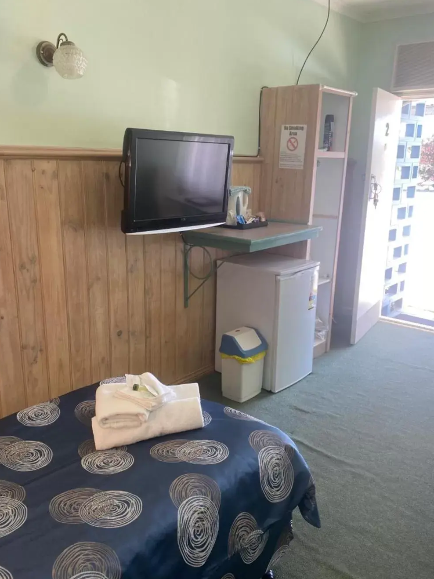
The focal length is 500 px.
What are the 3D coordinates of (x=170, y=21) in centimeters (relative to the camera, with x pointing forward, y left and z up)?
(255, 23, 135)

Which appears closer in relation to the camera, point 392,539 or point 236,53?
point 392,539

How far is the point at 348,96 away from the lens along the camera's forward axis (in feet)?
11.0

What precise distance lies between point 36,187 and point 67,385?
0.94 metres

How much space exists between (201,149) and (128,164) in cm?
51

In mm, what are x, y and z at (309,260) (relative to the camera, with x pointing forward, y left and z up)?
(3208, -596, 188)

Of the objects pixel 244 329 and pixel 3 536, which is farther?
pixel 244 329

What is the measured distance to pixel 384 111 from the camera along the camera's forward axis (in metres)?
3.64

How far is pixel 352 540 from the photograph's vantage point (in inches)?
74.9

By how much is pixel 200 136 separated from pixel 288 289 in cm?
101

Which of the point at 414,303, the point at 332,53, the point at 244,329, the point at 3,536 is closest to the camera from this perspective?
the point at 3,536

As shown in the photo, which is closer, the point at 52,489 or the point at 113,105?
the point at 52,489

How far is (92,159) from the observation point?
7.43ft

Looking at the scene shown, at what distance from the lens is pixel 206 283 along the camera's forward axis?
3.14 metres

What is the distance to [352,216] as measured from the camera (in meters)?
4.31

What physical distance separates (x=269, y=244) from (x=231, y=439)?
4.27ft

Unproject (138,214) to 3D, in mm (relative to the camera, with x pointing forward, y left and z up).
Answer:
(2234, 347, 330)

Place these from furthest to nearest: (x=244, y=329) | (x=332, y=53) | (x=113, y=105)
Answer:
1. (x=332, y=53)
2. (x=244, y=329)
3. (x=113, y=105)

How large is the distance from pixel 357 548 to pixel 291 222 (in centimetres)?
199

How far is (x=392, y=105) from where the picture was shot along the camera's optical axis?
379 centimetres

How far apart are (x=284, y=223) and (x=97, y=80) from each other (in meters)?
1.50

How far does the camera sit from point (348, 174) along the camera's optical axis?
4223 mm

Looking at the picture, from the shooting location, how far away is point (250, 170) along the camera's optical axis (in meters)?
3.27
